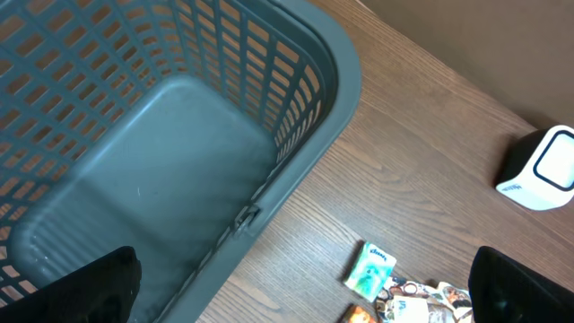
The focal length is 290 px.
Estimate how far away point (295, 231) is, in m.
0.469
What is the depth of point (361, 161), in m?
0.507
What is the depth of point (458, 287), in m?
0.473
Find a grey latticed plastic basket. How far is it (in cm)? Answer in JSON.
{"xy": [178, 100], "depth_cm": 46.6}
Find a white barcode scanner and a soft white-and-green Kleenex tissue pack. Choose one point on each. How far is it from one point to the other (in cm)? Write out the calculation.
White barcode scanner: pixel (536, 176), depth ≈ 46.1 cm
Soft white-and-green Kleenex tissue pack: pixel (375, 263), depth ≈ 44.8 cm
Offset in the image plane ≈ 29.5 cm
Depth offset = 46.1 - 44.8 = 1.3 cm
Distance = √(offset in the image plane² + depth offset²) = √(29.5² + 1.3²) = 29.5 cm
